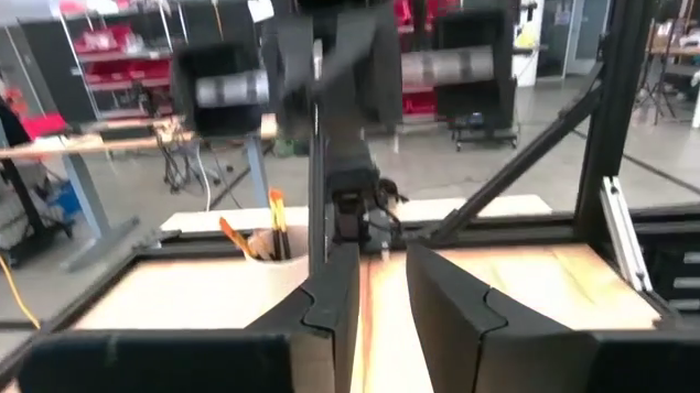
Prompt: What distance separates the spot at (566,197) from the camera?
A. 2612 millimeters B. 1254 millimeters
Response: A

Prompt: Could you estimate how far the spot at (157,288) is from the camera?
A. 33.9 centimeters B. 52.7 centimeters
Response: B

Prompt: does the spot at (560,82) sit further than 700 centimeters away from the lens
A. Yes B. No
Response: B

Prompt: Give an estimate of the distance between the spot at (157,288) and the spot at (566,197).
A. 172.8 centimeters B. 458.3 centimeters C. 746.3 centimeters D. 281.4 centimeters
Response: D

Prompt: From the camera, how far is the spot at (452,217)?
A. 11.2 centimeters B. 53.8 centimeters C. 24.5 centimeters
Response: B

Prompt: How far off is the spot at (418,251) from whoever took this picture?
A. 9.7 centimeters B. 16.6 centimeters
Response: A

